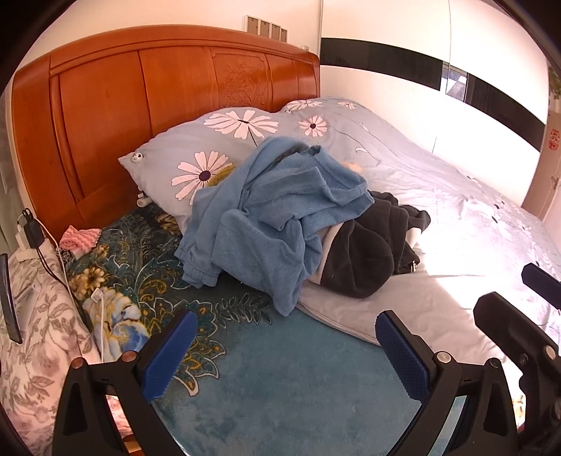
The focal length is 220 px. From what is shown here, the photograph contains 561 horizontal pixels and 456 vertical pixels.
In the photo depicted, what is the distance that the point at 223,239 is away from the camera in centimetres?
31.9

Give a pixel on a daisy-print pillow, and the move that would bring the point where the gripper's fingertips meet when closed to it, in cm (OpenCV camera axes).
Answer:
[196,154], offset (-21.4, -26.1, 33.6)

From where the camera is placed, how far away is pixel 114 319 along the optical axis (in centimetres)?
28.6

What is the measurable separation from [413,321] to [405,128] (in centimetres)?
163.4

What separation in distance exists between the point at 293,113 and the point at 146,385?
1056mm

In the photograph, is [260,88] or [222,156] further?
[260,88]

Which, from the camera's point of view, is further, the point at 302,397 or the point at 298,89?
the point at 298,89

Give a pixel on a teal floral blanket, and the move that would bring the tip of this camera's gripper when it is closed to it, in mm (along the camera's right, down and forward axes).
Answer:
(281,379), offset (-3, 151, 131)

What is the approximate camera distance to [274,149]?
39.7cm

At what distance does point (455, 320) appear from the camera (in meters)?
0.297

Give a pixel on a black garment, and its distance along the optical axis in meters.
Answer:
(367, 252), 0.352 meters

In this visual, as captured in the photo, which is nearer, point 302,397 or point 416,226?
point 302,397

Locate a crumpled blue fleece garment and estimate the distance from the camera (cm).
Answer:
(276, 214), 31.4 cm

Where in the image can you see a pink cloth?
(80,238)

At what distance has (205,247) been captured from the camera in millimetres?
336

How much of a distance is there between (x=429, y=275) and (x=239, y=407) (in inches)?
17.11

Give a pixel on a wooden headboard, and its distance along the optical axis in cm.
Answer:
[157, 104], 46.2 cm

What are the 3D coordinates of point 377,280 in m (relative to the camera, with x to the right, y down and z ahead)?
(0.163, 0.060, 0.347)

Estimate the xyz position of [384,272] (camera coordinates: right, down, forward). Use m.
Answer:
(0.178, 0.045, 0.351)

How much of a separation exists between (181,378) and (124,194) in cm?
55.5

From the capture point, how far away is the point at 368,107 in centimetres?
136.9

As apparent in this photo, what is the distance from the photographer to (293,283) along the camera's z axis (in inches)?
12.41

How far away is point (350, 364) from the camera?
0.913 ft
